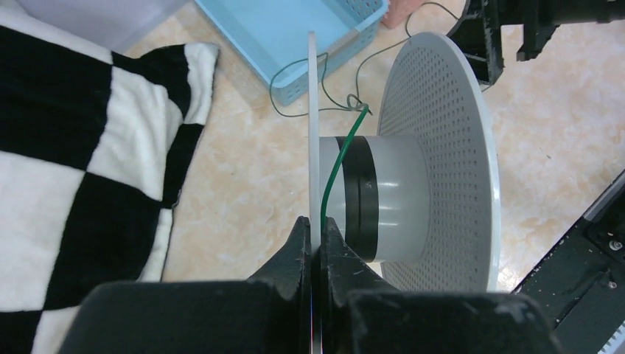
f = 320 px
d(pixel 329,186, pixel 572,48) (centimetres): 57.8
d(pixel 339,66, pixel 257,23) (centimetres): 16.7
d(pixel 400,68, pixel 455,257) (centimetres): 12.1
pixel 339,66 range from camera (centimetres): 51.4
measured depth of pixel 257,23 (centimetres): 54.8
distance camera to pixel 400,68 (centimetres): 20.0
